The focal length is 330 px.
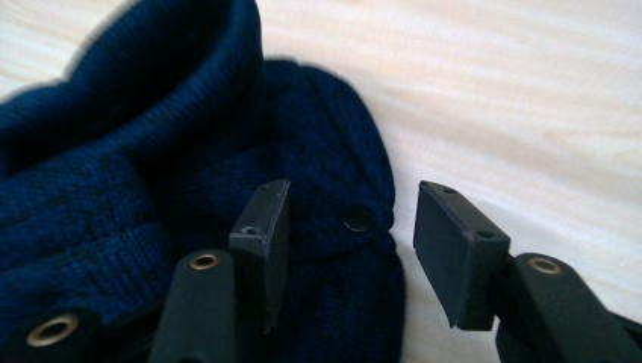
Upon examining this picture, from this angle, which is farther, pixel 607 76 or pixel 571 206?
pixel 607 76

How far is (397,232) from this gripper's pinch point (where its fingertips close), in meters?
0.028

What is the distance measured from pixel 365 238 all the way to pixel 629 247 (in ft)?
0.328

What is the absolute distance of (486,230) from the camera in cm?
7.1

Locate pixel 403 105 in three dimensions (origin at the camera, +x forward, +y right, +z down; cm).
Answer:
(16.0, 4.1, -3.7)

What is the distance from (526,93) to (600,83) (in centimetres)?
3.3

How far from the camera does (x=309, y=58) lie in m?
0.180

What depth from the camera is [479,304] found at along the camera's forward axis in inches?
2.84

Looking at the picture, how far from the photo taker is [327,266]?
115mm

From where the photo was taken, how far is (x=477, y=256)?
69 millimetres

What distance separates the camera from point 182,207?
0.415ft

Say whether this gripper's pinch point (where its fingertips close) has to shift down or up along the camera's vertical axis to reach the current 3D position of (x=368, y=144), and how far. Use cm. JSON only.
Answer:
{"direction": "up", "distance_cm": 2.3}

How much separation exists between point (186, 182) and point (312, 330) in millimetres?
74

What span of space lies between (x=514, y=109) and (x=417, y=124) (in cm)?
4.5

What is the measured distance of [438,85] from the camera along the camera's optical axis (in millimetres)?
163

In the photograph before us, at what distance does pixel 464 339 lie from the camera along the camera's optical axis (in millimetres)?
119

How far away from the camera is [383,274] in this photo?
11.6 centimetres

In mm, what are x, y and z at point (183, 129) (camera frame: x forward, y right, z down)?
(112, -47, -18)

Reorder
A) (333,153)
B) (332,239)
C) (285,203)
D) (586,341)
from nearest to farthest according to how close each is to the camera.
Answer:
(586,341) < (285,203) < (332,239) < (333,153)

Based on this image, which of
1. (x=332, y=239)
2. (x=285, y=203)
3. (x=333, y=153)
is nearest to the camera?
(x=285, y=203)

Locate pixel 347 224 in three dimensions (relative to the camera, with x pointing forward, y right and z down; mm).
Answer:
(122, 10, 16)

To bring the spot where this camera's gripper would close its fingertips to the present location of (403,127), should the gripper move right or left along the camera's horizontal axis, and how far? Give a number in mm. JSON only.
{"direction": "right", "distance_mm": 30}

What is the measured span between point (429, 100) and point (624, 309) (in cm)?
11.0

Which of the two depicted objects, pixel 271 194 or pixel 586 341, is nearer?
pixel 586 341

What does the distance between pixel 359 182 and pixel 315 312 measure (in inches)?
2.09

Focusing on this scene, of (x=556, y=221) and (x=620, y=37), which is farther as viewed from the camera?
(x=620, y=37)

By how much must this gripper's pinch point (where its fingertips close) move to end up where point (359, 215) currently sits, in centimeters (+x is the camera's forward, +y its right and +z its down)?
(1.3, 0.6, 0.7)
